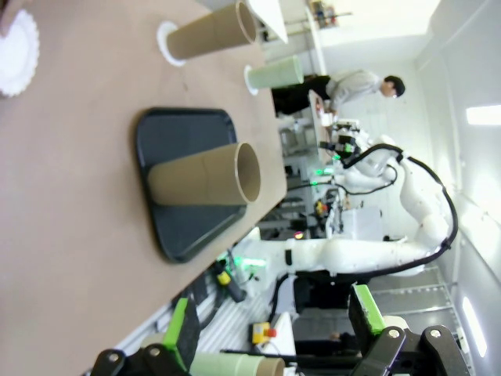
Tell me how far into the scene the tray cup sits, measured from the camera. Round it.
I'd estimate 36 cm.
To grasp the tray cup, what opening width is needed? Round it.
7 cm, roughly.
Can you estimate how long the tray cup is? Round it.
It's 17 cm long.
